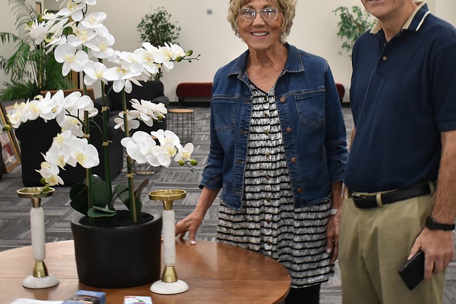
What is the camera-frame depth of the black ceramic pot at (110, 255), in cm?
194.5
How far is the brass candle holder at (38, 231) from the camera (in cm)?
199.1
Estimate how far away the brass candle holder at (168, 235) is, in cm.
194.9
